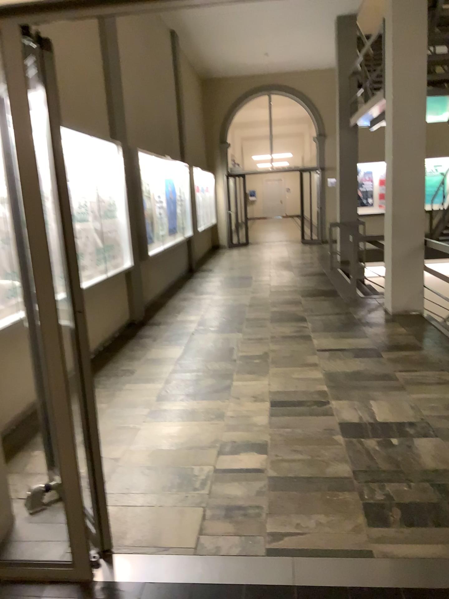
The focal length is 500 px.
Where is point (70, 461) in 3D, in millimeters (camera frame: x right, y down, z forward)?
(-602, 659, 1953)

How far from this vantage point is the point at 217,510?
7.86 ft

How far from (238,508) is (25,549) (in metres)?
0.97

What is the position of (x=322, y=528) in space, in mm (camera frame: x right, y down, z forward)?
(440, 1045, 2205)

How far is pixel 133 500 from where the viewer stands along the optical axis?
249 centimetres

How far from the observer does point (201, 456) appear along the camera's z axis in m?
2.90

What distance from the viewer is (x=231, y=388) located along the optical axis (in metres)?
3.90

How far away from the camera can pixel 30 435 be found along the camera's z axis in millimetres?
2014

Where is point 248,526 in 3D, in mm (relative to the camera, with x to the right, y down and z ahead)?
(111, 1063, 2264)

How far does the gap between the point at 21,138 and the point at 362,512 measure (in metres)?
2.13

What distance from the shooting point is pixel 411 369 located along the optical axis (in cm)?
404

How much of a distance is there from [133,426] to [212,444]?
626 millimetres

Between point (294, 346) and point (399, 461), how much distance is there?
210 centimetres

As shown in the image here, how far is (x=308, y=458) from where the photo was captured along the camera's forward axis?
2.80 m

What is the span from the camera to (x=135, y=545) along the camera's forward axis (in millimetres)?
2170

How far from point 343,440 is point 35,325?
199 cm

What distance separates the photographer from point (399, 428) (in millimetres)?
3094
